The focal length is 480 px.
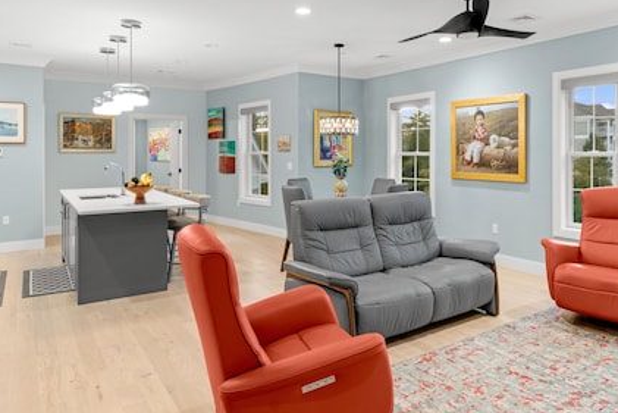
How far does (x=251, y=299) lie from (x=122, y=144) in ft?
17.4

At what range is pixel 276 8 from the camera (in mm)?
4401

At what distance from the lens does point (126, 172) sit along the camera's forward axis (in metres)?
8.81

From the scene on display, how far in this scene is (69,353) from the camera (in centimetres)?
353

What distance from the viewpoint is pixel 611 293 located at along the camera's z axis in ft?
11.3

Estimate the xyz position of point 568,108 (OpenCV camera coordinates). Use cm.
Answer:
(280, -105, 489)

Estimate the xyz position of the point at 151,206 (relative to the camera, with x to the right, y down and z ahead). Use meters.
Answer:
(-1.45, -0.02, 4.68)

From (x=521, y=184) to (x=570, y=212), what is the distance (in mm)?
602

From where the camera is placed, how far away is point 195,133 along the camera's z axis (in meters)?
9.52

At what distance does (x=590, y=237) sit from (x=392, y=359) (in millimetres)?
2094

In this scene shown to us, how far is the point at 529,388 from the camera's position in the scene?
2.80m

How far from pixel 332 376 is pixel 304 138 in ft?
18.5

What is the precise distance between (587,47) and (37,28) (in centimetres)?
576

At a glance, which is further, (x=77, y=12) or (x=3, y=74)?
(x=3, y=74)

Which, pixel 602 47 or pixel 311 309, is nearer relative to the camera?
pixel 311 309

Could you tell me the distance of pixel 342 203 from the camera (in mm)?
3921

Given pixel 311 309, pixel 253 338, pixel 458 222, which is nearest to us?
pixel 253 338

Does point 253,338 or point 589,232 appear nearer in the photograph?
point 253,338

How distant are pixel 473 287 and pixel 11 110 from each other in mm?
6366

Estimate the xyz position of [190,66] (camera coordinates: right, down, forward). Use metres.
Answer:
(-1.83, -2.18, 7.52)

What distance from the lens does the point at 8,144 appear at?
6802mm

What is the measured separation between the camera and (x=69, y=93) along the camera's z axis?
8313 mm

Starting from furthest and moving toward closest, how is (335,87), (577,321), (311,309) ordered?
(335,87) > (577,321) > (311,309)
